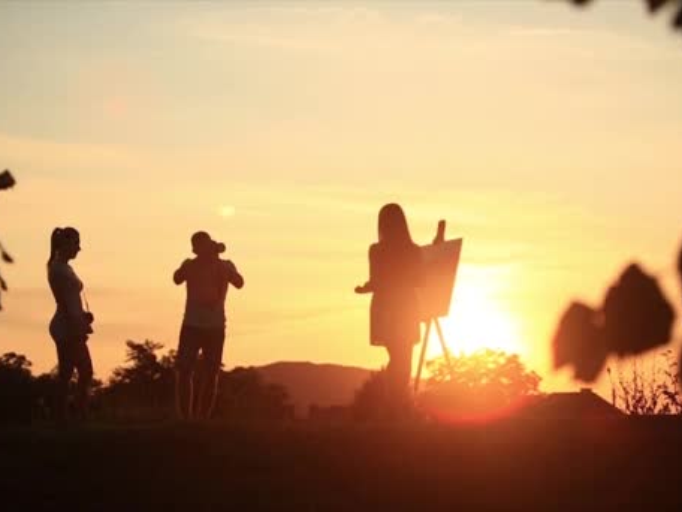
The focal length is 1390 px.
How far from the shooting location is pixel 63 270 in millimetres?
13394

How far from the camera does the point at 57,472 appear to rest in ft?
32.7

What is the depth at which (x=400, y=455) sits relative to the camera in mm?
9906

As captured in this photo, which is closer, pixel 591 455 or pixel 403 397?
pixel 591 455

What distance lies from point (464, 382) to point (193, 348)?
529 cm

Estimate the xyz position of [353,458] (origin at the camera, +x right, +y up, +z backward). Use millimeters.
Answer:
(91, -1456, -9961)

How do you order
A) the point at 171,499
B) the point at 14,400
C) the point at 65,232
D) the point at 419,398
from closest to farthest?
the point at 171,499 < the point at 65,232 < the point at 419,398 < the point at 14,400

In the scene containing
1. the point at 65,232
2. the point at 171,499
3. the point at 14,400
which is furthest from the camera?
the point at 14,400

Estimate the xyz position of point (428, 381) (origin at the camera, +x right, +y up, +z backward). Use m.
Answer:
(1.44, -2.06, -22.83)

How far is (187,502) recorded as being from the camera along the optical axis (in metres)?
9.63

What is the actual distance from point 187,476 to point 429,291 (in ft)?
16.3

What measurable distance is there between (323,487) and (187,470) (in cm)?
101

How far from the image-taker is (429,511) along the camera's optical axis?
953 cm

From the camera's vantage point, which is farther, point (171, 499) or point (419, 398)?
point (419, 398)

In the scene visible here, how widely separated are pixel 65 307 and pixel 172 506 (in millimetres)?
4422

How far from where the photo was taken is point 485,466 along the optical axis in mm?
9882

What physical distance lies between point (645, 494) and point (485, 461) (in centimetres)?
114

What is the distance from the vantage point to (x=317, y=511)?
371 inches

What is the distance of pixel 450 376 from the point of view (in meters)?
15.1

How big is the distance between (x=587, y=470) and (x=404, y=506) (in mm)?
1355

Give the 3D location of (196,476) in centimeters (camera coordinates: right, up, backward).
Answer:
(-103, -157, -990)

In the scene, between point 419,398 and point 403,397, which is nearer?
point 403,397

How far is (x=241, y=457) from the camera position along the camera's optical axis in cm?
1004
